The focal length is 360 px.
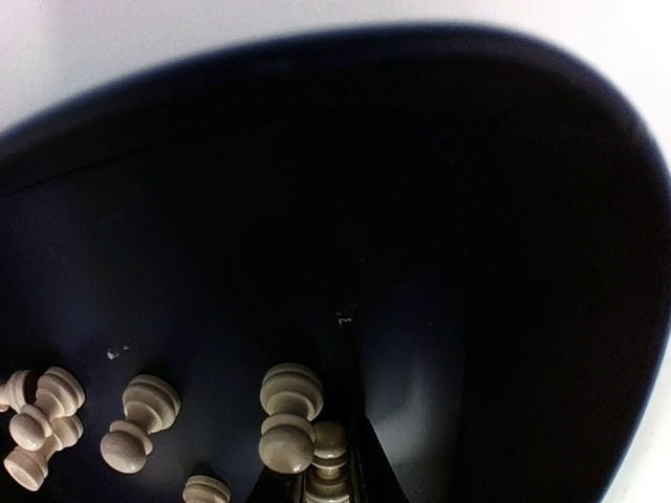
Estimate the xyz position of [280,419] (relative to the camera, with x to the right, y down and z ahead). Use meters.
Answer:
(-0.010, 0.037, 0.073)

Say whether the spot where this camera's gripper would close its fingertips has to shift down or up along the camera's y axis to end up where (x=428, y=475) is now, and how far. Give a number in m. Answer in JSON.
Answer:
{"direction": "down", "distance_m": 0.021}

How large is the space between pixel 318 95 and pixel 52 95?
0.07 m

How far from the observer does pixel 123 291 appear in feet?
0.26

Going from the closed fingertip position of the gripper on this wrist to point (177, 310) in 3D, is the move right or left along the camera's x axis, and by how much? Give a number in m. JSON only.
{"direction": "left", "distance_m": 0.036}

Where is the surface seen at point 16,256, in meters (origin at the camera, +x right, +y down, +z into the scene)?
(-0.090, 0.001, 0.077)

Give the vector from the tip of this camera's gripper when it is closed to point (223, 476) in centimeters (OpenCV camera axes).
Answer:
(-3.4, 2.2, 0.7)

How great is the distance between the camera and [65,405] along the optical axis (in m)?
0.08

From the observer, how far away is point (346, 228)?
0.08m

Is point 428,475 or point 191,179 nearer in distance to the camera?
point 191,179

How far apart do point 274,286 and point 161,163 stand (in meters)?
0.04

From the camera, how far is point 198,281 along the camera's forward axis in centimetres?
8.0

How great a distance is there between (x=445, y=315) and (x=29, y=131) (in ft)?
0.39

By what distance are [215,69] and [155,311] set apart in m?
0.06

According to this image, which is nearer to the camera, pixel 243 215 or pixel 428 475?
pixel 243 215

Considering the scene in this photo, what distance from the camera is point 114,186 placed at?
0.07 meters

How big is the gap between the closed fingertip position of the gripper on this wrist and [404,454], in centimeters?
2.6

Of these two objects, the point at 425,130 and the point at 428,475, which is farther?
the point at 428,475

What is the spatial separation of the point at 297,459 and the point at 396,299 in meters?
0.04

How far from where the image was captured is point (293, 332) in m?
0.08

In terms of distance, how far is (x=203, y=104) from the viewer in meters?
0.07

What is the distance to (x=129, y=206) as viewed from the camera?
2.92 inches

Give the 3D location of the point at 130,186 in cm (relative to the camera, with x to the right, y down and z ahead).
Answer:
(-4.5, -1.5, 7.3)

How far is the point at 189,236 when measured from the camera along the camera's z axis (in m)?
0.08
